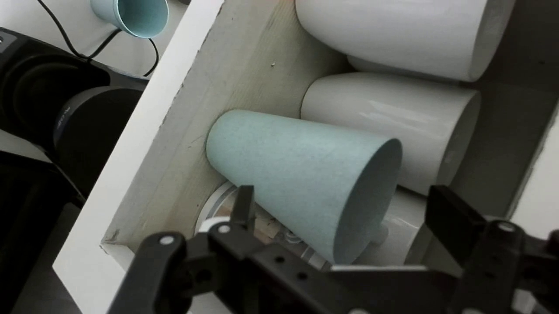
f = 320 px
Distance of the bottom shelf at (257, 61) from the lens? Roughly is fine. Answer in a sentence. It's 27 cm away.
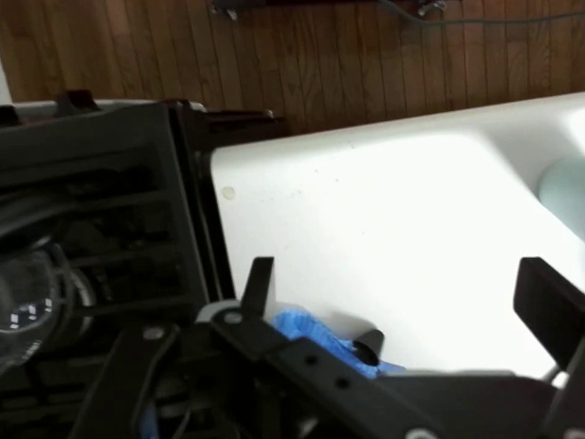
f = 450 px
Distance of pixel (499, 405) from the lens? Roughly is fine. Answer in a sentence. It's 9 cm away.
